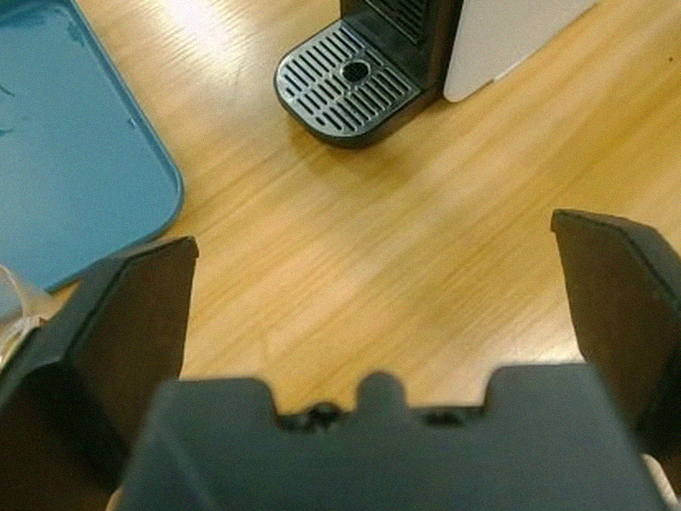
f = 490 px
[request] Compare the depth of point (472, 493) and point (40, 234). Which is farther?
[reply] The more distant is point (40, 234).
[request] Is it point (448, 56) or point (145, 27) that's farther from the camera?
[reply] Point (145, 27) is deeper.
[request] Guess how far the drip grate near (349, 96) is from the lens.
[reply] Around 325 millimeters.
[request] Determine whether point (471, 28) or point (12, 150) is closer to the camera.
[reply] point (471, 28)
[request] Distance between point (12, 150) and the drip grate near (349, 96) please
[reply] Somewhere around 227 millimeters.
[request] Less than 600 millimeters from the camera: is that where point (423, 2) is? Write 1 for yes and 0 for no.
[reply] 1
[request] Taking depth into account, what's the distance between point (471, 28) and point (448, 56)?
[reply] I get 26 millimeters.
